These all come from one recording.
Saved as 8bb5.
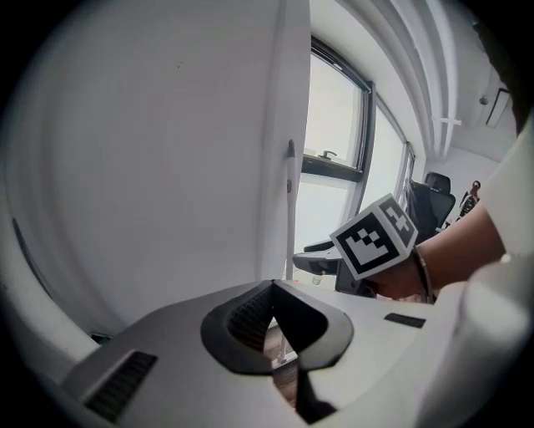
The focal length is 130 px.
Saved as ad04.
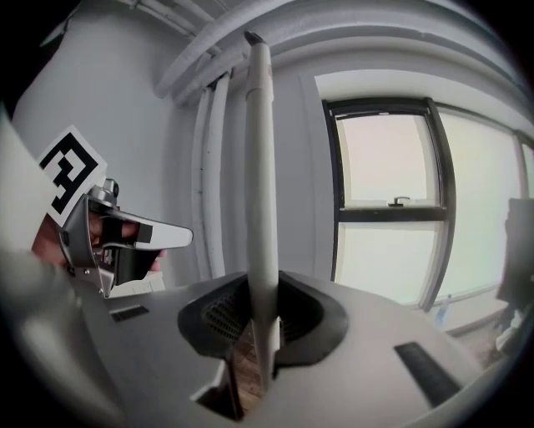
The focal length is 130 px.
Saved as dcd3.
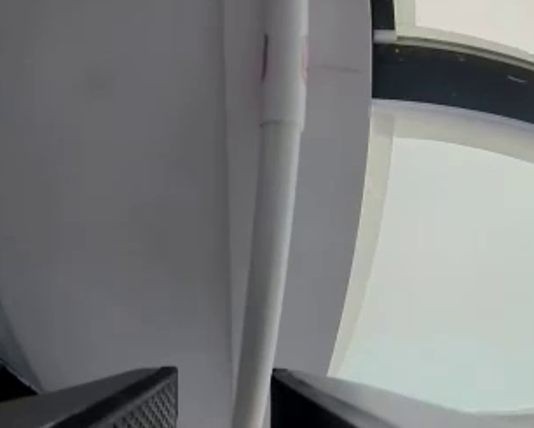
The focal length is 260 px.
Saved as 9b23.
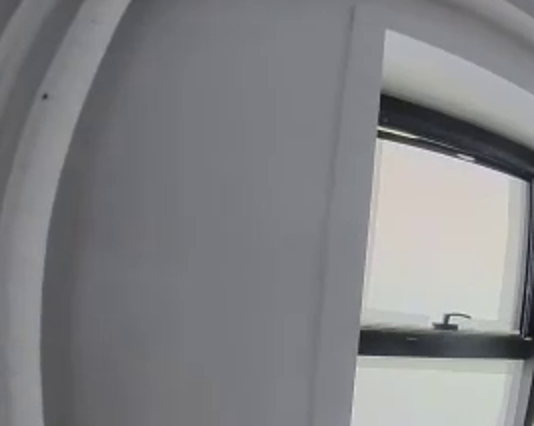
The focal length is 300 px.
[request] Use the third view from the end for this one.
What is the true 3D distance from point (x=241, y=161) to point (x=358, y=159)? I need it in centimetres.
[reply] Approx. 84.4 centimeters
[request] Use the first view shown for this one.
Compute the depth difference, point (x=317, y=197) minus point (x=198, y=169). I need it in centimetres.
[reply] Approx. 61.2 centimeters
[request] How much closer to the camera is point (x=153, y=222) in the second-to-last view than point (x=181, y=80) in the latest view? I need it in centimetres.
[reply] 55.8 centimeters
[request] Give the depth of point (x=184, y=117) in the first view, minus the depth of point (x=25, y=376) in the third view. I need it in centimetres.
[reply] -32.0 centimeters
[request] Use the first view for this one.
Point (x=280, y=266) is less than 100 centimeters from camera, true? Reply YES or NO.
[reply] YES
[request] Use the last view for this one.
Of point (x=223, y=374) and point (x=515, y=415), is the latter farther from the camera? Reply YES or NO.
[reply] YES
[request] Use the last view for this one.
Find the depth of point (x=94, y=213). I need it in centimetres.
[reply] Approx. 69.9 centimeters
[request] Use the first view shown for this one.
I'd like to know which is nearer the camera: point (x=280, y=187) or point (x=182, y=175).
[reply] Point (x=182, y=175)
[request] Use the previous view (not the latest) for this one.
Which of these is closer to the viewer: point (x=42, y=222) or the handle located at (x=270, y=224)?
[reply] The handle located at (x=270, y=224)
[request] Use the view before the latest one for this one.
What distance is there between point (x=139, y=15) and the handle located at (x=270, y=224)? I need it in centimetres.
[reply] Approx. 19.7 centimeters
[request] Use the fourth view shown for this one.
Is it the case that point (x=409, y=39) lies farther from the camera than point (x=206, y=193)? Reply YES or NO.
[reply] YES
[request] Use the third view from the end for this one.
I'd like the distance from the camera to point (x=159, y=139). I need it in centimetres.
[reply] Approx. 74.8 centimeters
